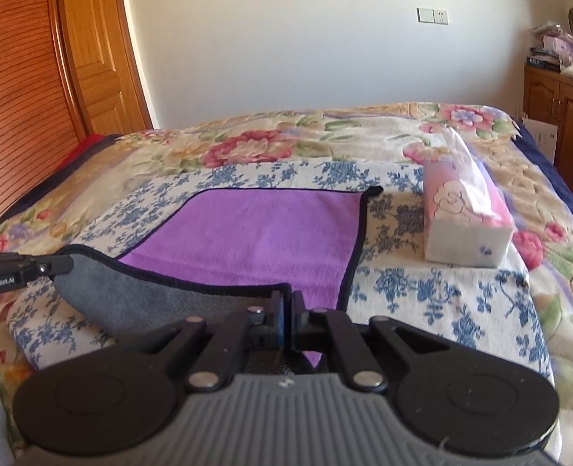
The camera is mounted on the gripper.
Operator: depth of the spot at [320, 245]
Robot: 29cm.
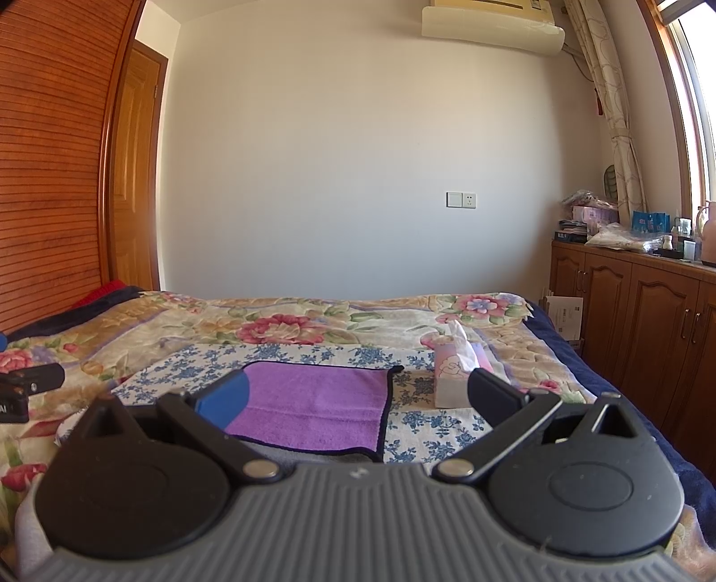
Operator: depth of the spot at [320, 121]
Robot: 170cm.
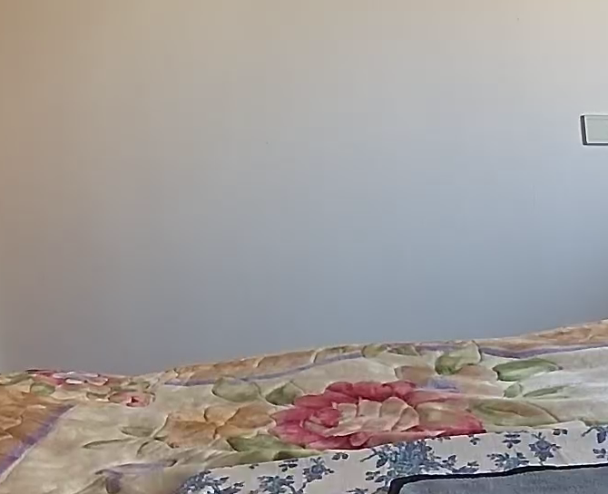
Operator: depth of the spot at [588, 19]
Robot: 170cm.
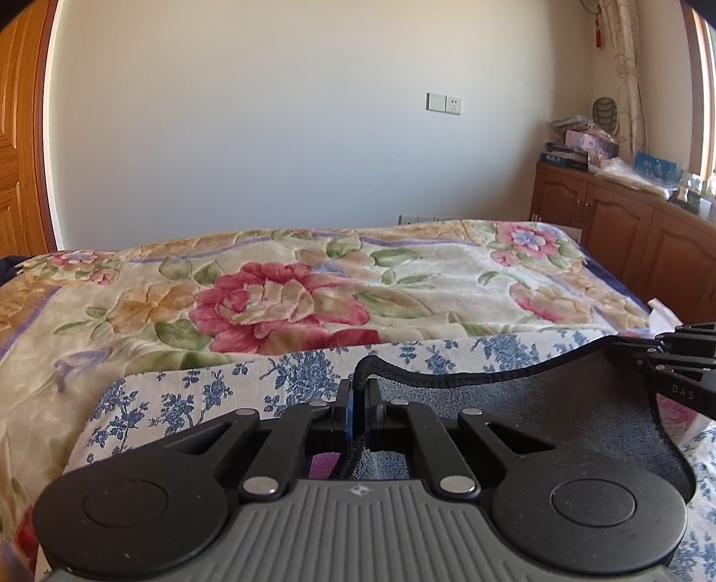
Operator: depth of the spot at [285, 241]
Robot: 65cm.
